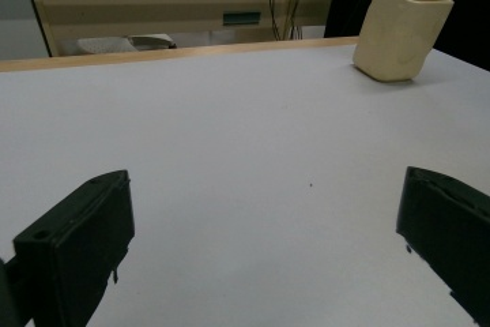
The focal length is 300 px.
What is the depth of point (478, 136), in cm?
34.0
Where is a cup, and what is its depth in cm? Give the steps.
Pixel: (400, 38)
Opposite edges: (367, 16), (431, 48)
Span in the image = √((431 - 367)² + (48 - 16)²) = 72 px
True span ≈ 10.0 cm
Depth = focal length · true span / span in the image = 300 · 10.0 / 72 = 41.7 cm
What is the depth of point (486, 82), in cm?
47.3
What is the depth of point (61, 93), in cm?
33.9
